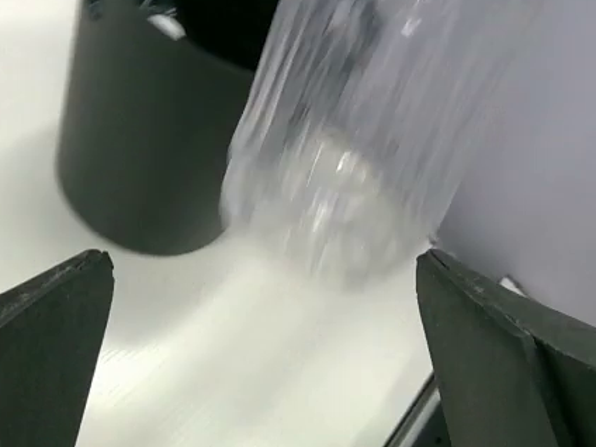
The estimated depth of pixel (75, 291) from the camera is 12.5 cm.
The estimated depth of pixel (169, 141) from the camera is 34.6 cm.
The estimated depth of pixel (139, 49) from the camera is 29.8 cm.
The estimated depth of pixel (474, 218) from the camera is 66.9 cm.
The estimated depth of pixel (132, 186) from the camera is 39.7 cm.
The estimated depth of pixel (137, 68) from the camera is 30.9 cm.
